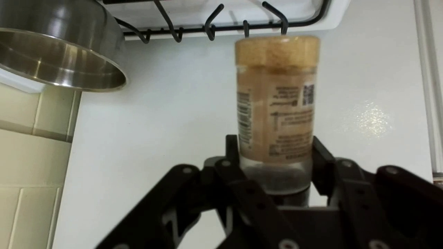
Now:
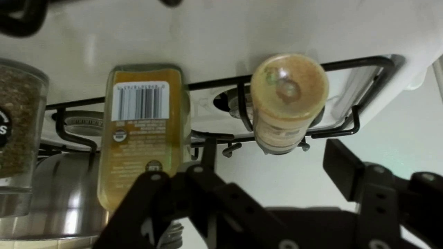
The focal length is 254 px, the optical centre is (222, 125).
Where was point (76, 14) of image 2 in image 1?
out of view
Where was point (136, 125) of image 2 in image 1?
out of view
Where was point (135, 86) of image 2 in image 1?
out of view
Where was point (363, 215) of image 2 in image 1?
on the gripper
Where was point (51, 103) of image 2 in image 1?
out of view
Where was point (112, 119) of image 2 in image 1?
out of view
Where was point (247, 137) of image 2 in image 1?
[233, 27]
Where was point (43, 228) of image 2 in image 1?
[26, 22]
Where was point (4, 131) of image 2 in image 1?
out of view
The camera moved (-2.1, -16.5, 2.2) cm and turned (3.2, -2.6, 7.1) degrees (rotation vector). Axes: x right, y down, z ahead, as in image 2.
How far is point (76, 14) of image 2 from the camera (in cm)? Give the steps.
Same point in image 1: out of view, so can't triangulate
Estimated depth: about 11.9 cm
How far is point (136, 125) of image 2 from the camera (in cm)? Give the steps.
Same point in image 1: out of view, so can't triangulate
Estimated depth: about 14.7 cm
